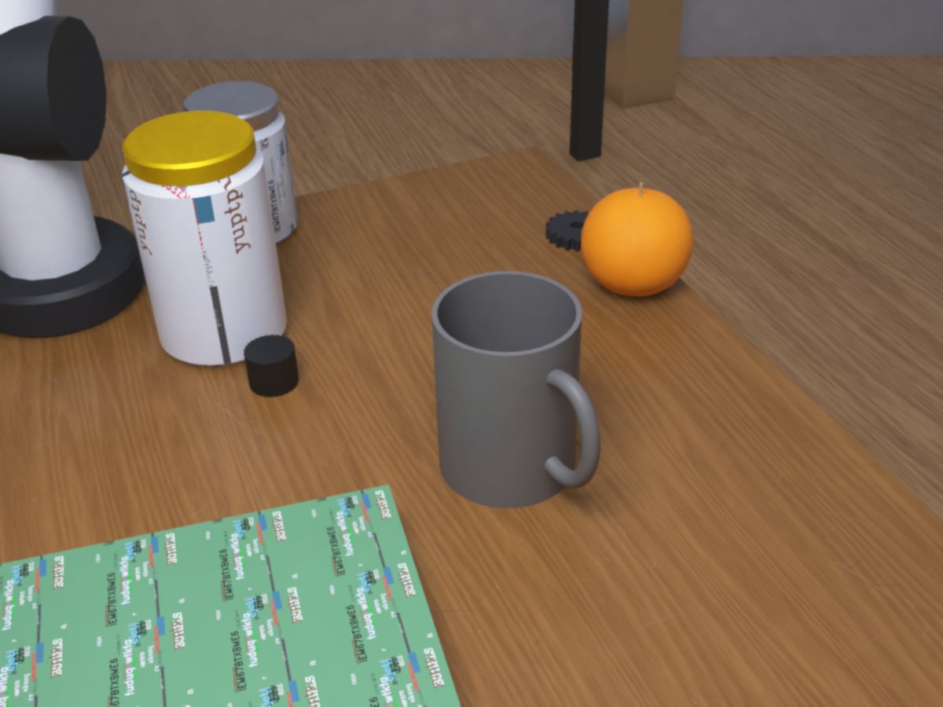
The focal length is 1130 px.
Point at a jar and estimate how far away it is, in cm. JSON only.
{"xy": [204, 234], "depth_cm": 69.7}
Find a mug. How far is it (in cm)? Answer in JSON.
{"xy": [511, 393], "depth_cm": 59.8}
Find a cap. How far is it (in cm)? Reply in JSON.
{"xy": [271, 365], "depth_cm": 72.0}
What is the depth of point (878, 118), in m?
3.107
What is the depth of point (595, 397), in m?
0.728
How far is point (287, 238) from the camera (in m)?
0.900
